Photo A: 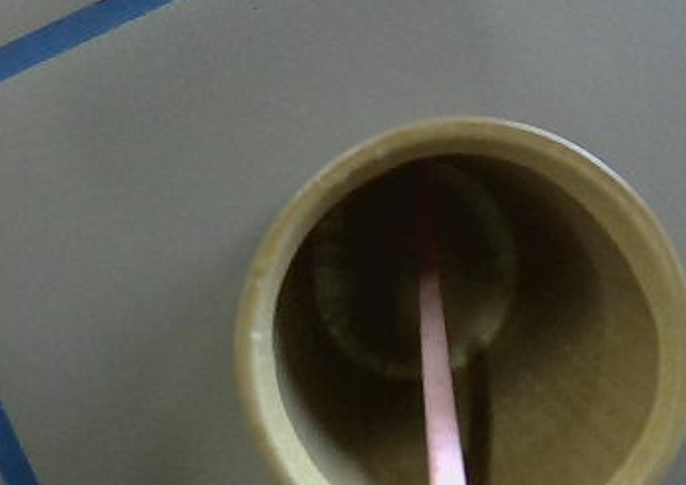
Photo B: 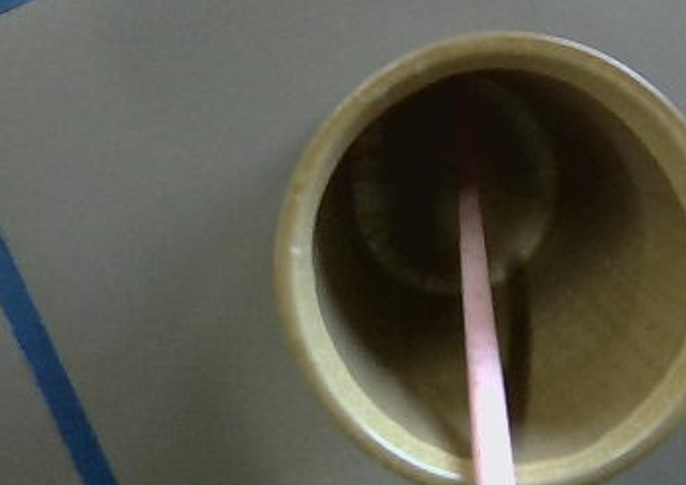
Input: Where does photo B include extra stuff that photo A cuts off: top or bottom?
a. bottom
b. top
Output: a.
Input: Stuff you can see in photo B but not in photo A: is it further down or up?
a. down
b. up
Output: a.
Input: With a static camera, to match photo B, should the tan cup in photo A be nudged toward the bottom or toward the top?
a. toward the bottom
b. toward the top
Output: b.
